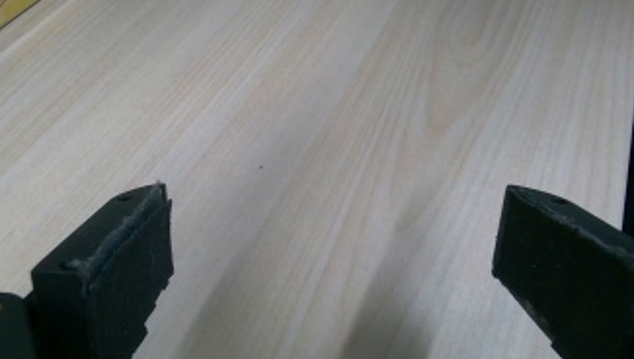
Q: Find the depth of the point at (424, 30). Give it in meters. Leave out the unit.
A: 0.183
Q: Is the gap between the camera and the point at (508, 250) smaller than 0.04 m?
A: no
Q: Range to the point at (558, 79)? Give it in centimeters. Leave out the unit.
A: 17.7
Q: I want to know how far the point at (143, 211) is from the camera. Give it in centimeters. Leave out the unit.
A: 7.9
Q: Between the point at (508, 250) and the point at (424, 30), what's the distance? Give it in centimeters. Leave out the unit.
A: 12.1
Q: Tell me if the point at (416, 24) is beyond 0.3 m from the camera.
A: no
